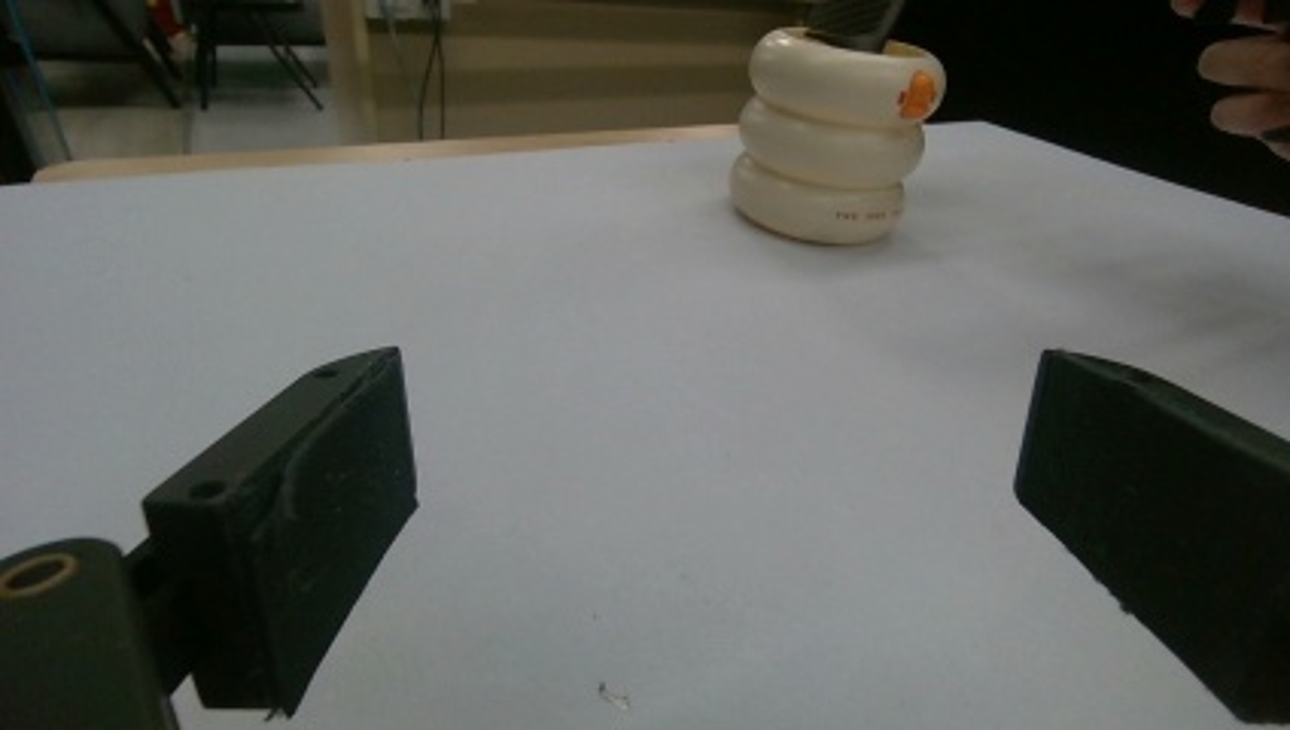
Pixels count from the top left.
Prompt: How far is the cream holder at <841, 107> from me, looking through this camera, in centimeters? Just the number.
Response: 32.7

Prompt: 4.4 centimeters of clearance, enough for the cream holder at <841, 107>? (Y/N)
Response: N

